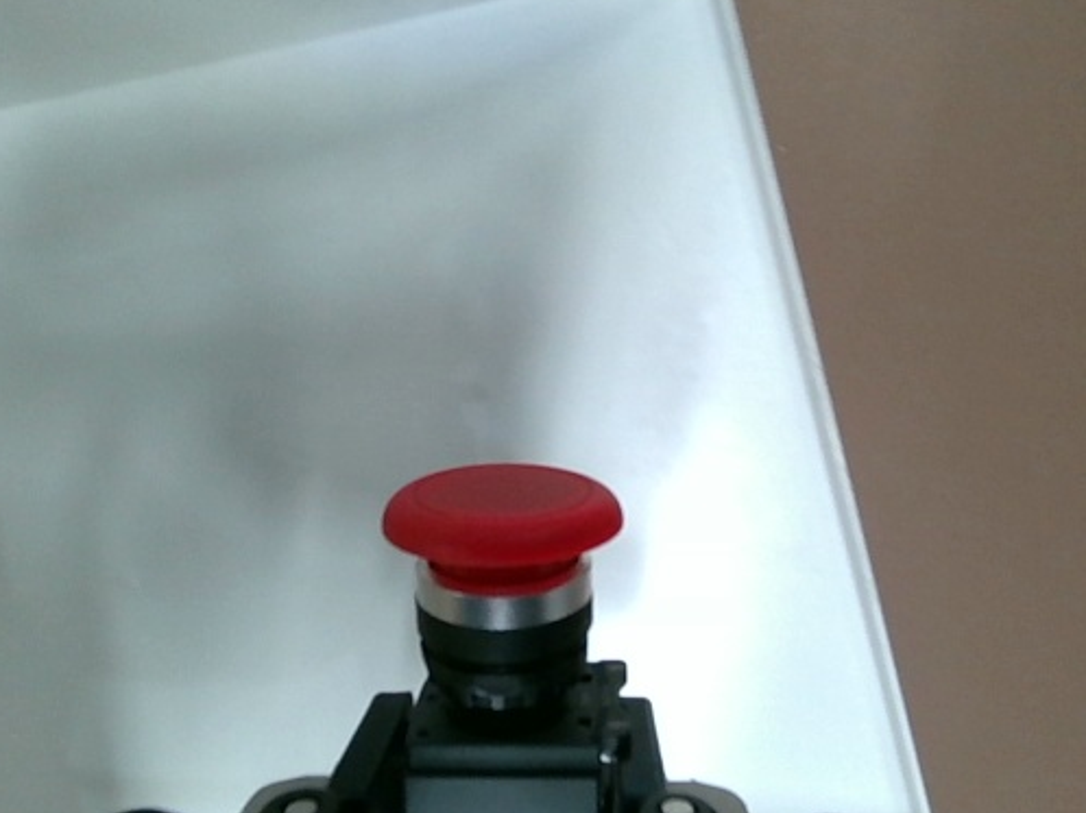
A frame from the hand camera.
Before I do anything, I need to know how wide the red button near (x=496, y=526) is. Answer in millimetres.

38 millimetres

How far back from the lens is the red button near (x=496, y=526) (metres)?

0.13 metres

